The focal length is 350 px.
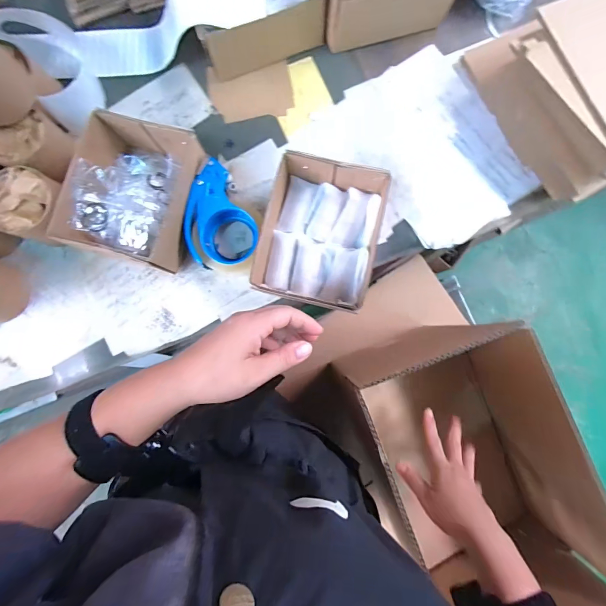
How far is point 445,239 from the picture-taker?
51.3 centimetres

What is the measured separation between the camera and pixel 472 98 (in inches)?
21.23

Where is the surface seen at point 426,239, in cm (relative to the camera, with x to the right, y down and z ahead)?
(18.5, -9.7, 51.3)

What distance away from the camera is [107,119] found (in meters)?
0.452

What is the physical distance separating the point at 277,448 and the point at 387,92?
1.784 ft

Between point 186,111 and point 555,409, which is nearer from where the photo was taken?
point 555,409

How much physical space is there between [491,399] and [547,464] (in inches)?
4.51

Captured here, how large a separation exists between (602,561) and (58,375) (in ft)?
2.475

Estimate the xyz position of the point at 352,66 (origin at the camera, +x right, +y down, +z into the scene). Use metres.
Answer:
(0.079, -0.382, 0.534)

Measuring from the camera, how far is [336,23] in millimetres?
484

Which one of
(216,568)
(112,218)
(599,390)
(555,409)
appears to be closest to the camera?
(216,568)

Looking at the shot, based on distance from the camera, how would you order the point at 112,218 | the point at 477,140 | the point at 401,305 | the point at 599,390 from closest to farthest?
the point at 112,218 < the point at 477,140 < the point at 401,305 < the point at 599,390

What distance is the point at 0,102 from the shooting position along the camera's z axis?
419 mm

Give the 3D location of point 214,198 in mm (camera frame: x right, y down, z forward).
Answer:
(-122, -145, 468)

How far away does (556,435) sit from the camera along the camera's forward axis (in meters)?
0.444

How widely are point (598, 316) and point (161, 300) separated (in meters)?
1.468

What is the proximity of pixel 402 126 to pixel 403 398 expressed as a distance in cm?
44.0

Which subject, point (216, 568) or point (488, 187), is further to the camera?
point (488, 187)

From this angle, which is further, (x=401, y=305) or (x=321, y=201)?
(x=401, y=305)

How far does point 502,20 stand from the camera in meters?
0.550

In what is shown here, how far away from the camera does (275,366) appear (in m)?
0.304

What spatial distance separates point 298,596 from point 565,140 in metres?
0.589

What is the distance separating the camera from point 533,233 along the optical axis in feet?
4.303
